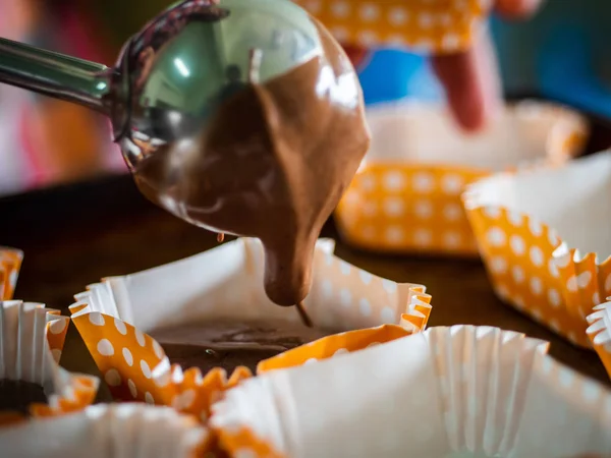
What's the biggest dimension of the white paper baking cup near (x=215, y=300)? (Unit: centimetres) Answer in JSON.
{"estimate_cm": 8.5}

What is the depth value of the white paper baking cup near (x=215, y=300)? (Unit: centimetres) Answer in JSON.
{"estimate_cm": 32.5}

